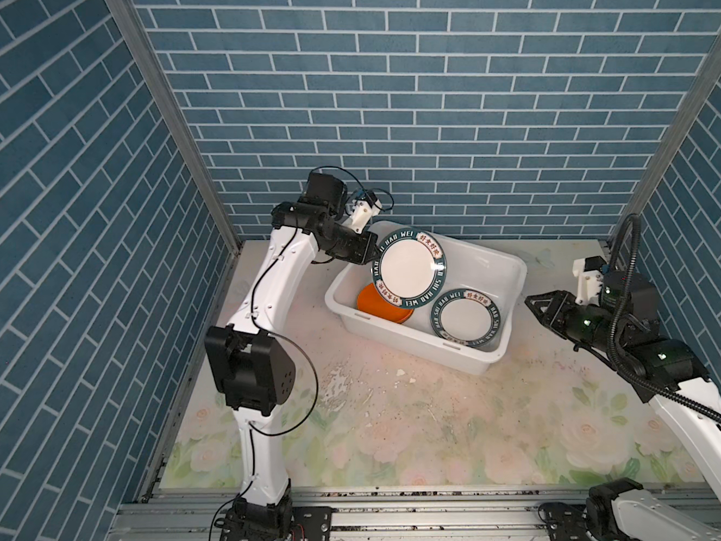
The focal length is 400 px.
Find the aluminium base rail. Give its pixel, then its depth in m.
(370, 524), 0.765 m
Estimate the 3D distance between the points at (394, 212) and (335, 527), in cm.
79.9
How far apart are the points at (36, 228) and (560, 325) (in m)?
0.82
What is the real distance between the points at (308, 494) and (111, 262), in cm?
59.0
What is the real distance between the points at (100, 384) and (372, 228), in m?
0.66
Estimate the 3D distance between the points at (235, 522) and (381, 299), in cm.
50.4
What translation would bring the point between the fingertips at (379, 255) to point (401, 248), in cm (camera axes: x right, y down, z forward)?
4.7, -1.6, 1.2
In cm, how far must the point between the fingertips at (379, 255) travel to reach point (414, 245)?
8.7
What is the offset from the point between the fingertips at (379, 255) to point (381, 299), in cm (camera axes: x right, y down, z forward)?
0.4, 9.6, -0.1
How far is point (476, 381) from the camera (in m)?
0.95
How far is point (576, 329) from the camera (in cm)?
63.1
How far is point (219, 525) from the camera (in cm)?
73.9
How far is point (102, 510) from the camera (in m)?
0.73
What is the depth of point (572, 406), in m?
0.92
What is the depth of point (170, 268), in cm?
94.2
